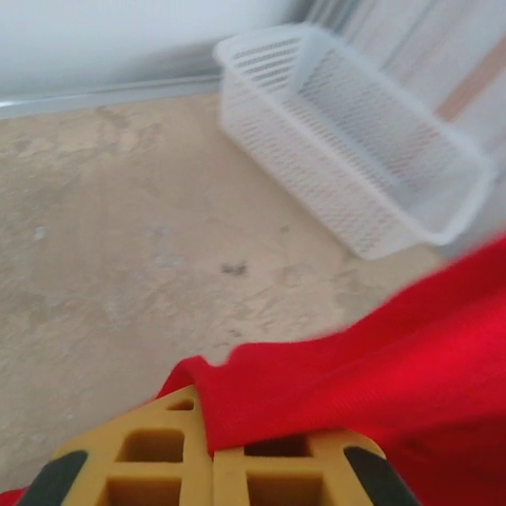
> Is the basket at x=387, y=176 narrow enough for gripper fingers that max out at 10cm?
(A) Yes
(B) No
(B) No
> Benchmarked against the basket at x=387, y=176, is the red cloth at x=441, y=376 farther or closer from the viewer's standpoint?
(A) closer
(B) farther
(A) closer
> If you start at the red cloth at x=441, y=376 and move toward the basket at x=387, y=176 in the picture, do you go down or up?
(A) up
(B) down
(A) up
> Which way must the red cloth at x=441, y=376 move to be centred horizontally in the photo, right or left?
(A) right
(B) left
(B) left
